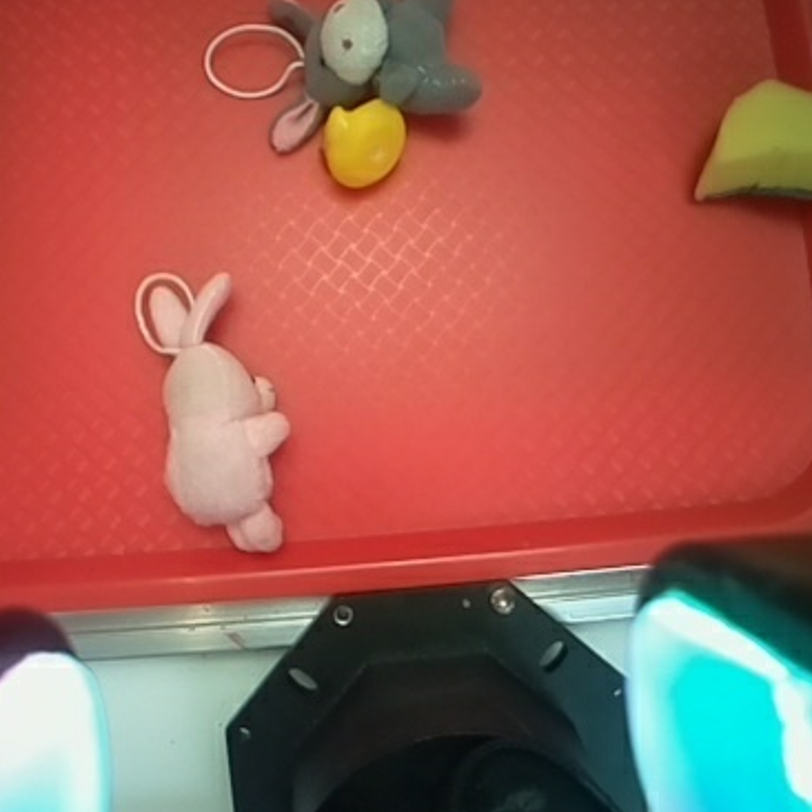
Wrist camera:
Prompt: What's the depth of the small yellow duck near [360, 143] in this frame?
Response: The camera is 11.1 inches from the small yellow duck near [360, 143].

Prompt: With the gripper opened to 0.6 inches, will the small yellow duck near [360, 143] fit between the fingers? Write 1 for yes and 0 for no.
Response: 0

